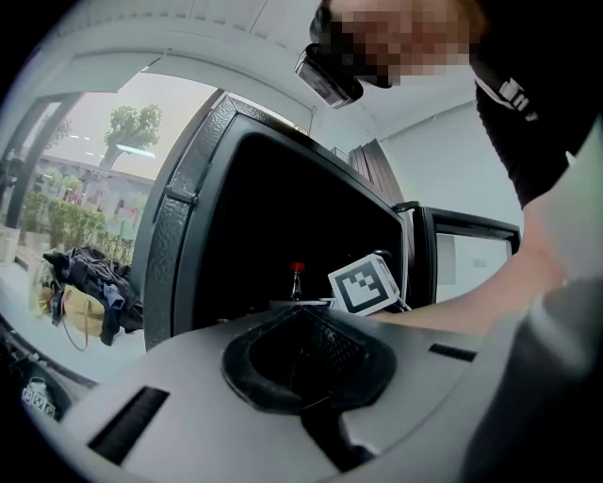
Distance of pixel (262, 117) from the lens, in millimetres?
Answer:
Estimated at 110 millimetres.
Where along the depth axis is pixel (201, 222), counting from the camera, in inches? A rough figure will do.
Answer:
3 inches or so.
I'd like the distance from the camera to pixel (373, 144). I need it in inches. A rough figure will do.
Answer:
31 inches from the camera.
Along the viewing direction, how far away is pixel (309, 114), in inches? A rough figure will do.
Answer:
Pixel (309, 114) sits about 48 inches away.
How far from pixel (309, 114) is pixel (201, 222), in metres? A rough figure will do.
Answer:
That's roughly 1.73 metres.
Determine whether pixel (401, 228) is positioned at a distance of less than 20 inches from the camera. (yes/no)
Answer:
yes
